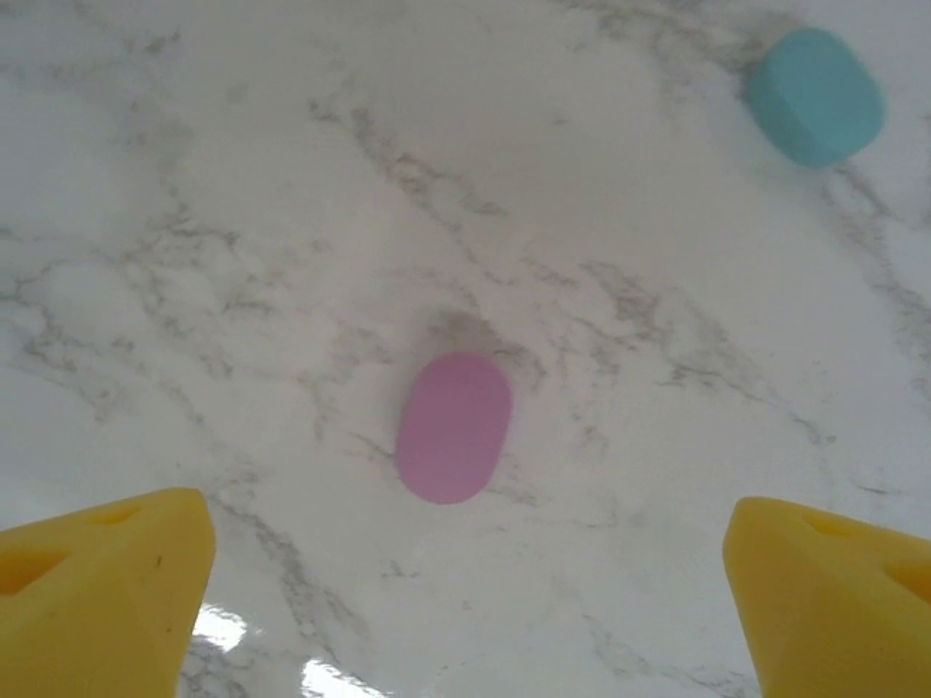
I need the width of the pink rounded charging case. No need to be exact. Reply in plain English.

4 cm wide.

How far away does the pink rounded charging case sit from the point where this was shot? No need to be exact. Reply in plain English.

It's about 22 cm away.

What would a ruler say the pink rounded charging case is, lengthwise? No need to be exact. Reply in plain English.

Around 6 cm, longest side.

